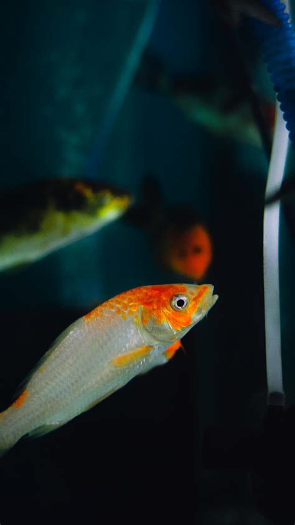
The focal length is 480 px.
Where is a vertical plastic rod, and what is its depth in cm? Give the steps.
Pixel: (273, 264)
Edge pixels: (271, 404), (278, 105)
Apparent size = √((278 - 271)² + (404 - 105)²) = 299 px
True size ≈ 16.0 cm
Depth = focal length × true size / apparent size = 480 × 16.0 / 299 = 25.7 cm
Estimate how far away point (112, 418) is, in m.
0.38
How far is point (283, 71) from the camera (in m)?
0.25
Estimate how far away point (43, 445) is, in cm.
36.5
